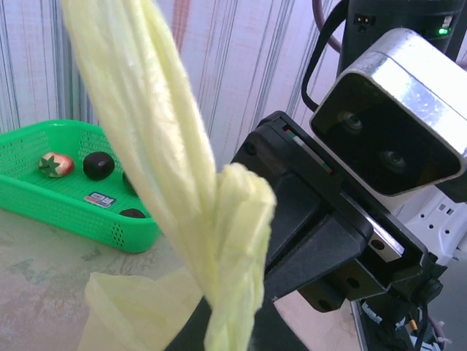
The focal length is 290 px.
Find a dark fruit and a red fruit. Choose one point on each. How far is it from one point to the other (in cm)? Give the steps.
Dark fruit: at (98, 164), depth: about 60.0 cm
Red fruit: at (55, 164), depth: about 57.6 cm
Gap across the image: about 7.6 cm
Depth gap = 60.0 - 57.6 = 2.4 cm
Straight-line distance = sqrt(gap across the image^2 + depth gap^2) = sqrt(7.6^2 + 2.4^2) = 8.0 cm
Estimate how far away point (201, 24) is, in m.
0.63
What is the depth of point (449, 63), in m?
0.08
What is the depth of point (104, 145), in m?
0.65
